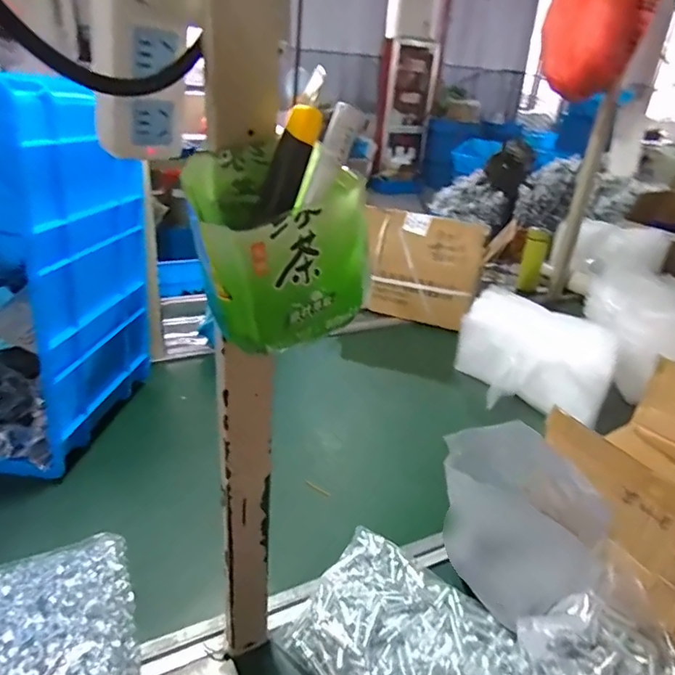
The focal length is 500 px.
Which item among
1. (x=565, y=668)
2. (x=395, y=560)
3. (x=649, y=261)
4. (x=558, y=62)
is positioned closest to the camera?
(x=565, y=668)

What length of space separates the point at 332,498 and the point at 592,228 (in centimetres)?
129.8

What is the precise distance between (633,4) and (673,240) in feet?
2.70

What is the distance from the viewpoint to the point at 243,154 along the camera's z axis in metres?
0.30

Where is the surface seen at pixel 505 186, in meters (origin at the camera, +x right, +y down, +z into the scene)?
(0.686, -0.618, 2.043)

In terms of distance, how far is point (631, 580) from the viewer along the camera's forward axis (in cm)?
50.8

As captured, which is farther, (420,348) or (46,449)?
(420,348)

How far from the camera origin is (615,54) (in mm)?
1159

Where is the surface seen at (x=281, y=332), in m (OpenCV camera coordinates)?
(-0.032, -0.003, 0.289)

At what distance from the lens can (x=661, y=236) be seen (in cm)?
164.1

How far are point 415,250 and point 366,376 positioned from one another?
0.38 metres

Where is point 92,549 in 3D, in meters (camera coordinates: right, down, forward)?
(-0.303, 0.263, 0.619)

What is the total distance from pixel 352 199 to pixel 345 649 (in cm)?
47.0

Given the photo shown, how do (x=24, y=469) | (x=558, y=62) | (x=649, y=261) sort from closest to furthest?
1. (x=24, y=469)
2. (x=558, y=62)
3. (x=649, y=261)

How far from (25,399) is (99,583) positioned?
0.34m

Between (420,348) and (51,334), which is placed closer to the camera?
(51,334)

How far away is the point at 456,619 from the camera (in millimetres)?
566

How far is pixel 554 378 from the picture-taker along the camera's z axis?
0.93 meters

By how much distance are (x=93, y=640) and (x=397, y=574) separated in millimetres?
334

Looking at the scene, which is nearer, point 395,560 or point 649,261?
point 395,560

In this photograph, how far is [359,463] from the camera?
3.359 feet

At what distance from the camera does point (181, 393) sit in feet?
3.14

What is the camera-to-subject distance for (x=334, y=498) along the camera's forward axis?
1.01m
